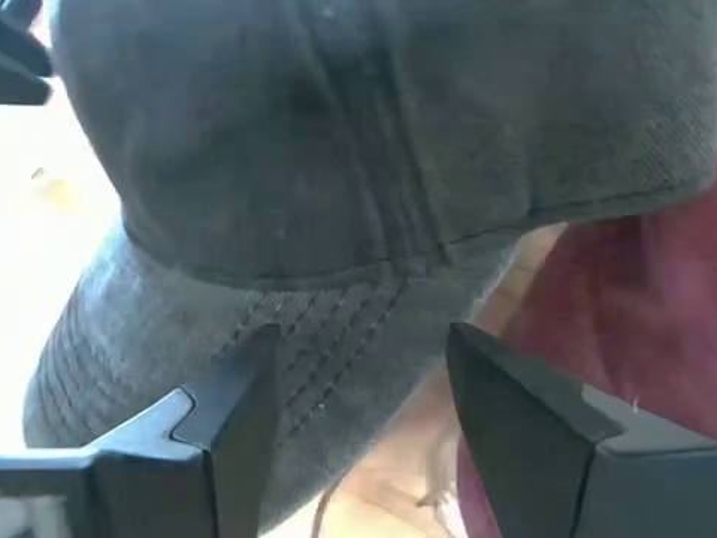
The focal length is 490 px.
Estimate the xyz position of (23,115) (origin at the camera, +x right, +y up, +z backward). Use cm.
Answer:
(-22.2, 10.2, -30.7)

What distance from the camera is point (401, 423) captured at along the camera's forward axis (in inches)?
8.72

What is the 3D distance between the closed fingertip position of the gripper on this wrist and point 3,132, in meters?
0.324

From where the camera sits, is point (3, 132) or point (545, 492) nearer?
point (545, 492)

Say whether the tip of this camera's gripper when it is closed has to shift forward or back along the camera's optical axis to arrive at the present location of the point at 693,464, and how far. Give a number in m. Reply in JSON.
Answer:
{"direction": "back", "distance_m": 0.064}

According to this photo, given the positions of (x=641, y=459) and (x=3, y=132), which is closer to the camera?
(x=641, y=459)

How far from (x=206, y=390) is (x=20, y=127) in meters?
0.332

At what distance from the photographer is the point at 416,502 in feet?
0.696

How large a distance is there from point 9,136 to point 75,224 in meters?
0.073

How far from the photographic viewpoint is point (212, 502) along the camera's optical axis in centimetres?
6.1

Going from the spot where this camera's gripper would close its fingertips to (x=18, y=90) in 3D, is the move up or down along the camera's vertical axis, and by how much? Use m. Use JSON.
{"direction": "up", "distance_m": 0.099}

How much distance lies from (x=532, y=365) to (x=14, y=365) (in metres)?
0.334

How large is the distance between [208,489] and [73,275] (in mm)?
295

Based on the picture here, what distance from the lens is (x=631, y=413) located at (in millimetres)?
68

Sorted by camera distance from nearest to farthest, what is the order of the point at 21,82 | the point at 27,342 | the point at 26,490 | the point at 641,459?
the point at 26,490 → the point at 641,459 → the point at 21,82 → the point at 27,342

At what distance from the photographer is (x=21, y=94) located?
0.690 feet

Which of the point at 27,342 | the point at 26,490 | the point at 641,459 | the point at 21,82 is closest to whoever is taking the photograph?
the point at 26,490

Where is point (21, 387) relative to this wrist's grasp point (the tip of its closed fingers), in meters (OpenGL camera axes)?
(-0.216, -0.056, -0.183)

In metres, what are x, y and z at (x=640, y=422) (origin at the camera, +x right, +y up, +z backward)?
(0.037, -0.020, -0.066)

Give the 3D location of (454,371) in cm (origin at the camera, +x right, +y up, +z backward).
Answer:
(2.0, -2.1, -10.3)

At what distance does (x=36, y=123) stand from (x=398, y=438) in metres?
0.313

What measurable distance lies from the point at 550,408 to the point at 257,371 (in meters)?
0.045

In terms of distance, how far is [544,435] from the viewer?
7.0cm

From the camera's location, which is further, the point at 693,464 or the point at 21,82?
the point at 21,82

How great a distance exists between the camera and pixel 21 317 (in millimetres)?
308

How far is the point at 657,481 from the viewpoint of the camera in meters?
0.050

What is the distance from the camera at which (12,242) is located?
32.8 cm
